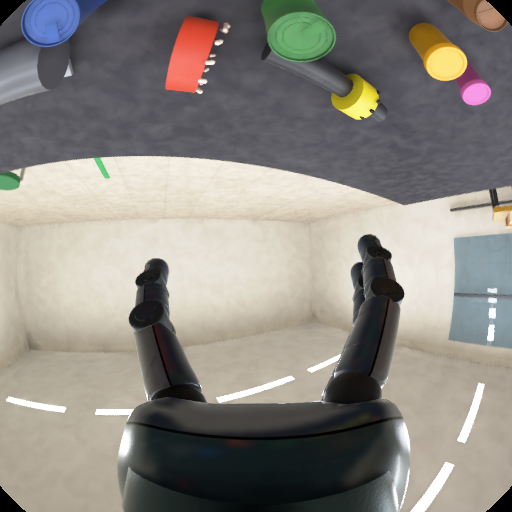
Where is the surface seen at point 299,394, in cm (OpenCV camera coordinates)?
(69.4, 221.1, 275.3)

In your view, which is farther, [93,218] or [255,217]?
[255,217]

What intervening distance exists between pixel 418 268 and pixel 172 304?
5727 mm

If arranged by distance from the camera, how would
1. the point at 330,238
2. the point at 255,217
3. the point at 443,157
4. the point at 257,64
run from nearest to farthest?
the point at 257,64 → the point at 443,157 → the point at 255,217 → the point at 330,238

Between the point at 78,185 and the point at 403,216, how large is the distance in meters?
5.88

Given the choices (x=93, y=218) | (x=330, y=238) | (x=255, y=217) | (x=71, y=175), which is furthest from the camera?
(x=330, y=238)

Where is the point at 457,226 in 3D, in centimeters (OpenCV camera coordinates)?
(378.6, -55.4, 255.8)

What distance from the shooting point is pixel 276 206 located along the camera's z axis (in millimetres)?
4348

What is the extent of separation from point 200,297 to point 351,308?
13.294ft

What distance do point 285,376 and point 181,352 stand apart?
400.1cm

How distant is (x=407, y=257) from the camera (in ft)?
12.01

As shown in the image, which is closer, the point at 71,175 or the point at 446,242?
the point at 71,175

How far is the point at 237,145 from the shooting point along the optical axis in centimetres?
48.1

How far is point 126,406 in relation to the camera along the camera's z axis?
217.1cm

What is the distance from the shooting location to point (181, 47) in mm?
116

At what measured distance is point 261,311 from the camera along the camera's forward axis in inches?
230.02

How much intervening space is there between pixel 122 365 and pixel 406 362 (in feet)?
19.42

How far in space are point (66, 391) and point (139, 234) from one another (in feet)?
12.72

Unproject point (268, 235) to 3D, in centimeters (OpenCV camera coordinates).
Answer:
(36.4, -59.8, 602.1)

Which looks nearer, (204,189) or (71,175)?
(71,175)

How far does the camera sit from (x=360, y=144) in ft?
1.49

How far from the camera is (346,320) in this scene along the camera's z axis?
17.386ft

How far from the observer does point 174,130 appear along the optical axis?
1.241 feet
